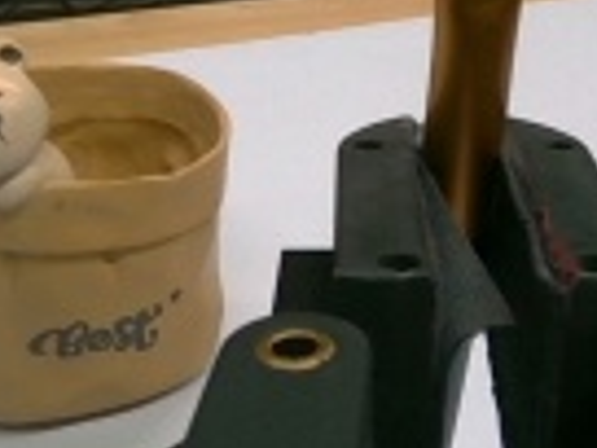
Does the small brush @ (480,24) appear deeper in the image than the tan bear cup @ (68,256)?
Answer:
No.
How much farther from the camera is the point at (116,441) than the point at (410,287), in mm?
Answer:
187 mm.
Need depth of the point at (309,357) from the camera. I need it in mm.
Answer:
74 mm.
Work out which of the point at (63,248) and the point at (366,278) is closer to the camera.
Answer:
The point at (366,278).
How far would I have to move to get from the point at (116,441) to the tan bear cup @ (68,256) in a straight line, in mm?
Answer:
59 mm.
